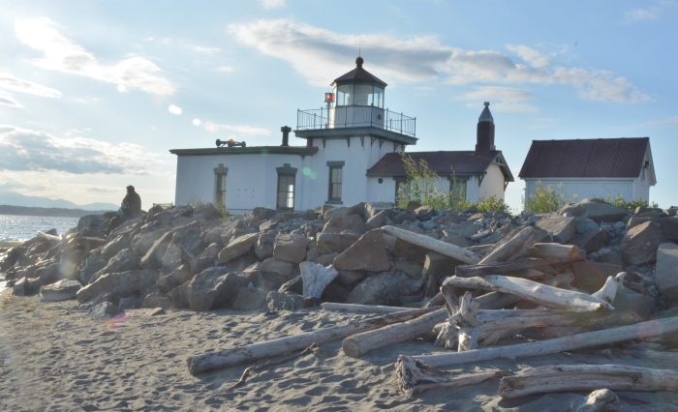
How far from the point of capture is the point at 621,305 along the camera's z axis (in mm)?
6762

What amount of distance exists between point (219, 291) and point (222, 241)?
10.9 feet

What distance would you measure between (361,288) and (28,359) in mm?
4489

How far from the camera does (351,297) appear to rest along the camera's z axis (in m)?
8.84

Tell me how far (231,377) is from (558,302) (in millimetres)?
3400

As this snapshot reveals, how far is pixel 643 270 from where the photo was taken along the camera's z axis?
850cm

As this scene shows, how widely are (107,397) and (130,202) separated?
13904 millimetres

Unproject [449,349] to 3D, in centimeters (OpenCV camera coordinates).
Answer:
(109, 142, 603)

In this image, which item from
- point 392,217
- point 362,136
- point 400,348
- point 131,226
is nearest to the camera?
point 400,348

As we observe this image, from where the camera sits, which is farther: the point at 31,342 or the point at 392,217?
the point at 392,217

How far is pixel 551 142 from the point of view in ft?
91.5

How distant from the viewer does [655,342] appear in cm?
639

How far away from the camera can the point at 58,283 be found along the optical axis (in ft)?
42.3

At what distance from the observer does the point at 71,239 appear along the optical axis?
58.2 ft

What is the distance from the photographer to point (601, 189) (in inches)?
998

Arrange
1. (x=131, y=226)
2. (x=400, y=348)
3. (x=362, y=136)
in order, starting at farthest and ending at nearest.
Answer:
(x=362, y=136)
(x=131, y=226)
(x=400, y=348)

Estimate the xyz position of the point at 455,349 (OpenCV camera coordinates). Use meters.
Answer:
(1.15, 1.41, 5.99)

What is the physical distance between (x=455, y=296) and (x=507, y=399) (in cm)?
209

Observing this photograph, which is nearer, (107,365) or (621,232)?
(107,365)

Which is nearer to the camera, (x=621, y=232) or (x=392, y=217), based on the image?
(x=621, y=232)

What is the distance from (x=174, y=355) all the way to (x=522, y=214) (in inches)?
286

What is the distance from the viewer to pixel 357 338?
6117 mm

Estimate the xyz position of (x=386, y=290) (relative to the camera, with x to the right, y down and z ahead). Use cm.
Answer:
(67, 118, 849)
